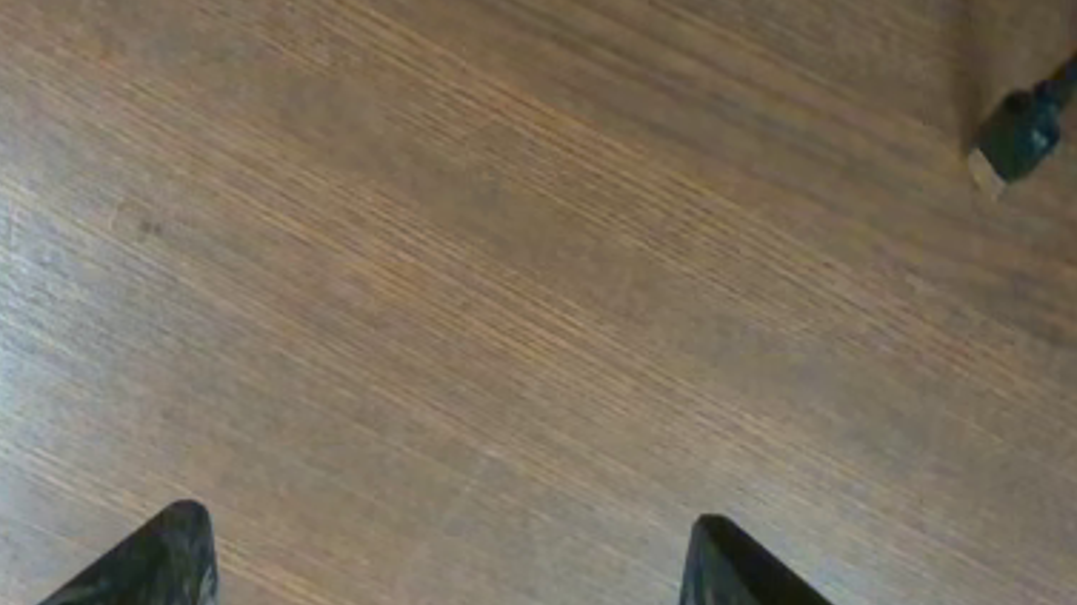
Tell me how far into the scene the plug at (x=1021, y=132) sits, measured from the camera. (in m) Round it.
0.24 m
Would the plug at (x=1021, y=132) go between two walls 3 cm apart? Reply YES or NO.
YES
